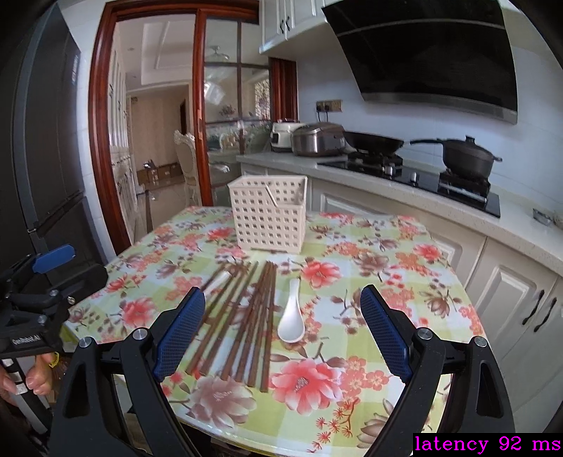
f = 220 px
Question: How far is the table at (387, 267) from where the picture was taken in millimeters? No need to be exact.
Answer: 401 mm

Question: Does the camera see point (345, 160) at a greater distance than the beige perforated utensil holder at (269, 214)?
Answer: yes

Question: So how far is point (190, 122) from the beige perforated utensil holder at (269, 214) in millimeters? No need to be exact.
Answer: 5294 mm

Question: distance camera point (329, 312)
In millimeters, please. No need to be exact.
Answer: 309 mm

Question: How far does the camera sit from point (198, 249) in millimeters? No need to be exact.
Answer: 489 mm

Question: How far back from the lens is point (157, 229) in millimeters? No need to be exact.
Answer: 603 mm

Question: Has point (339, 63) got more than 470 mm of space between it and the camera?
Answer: yes

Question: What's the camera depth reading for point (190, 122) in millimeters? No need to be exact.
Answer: 4452 mm

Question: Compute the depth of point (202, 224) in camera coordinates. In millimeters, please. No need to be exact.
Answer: 623 mm

